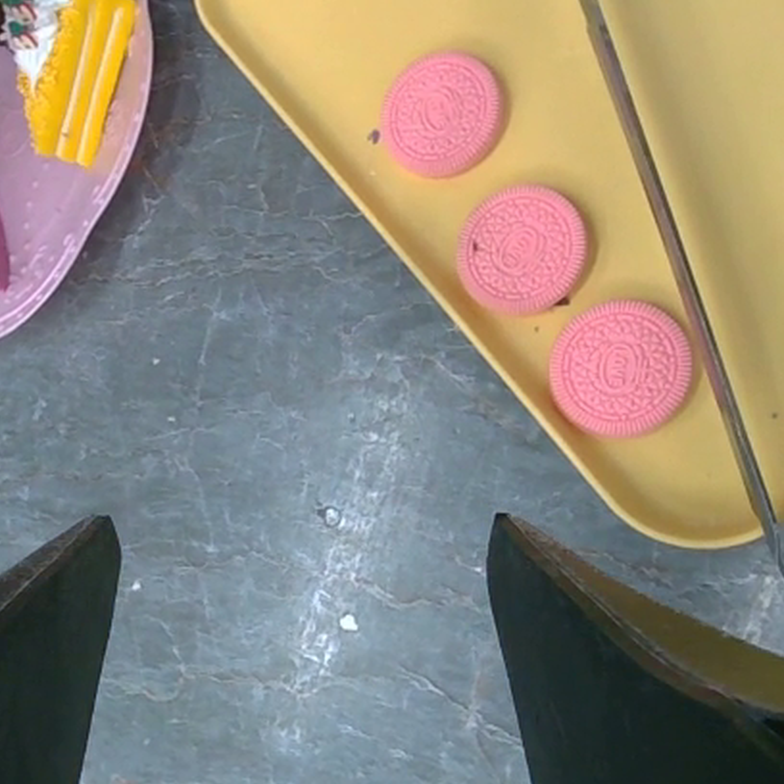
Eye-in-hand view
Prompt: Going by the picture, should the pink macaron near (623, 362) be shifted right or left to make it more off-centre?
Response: right

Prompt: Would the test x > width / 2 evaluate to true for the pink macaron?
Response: yes

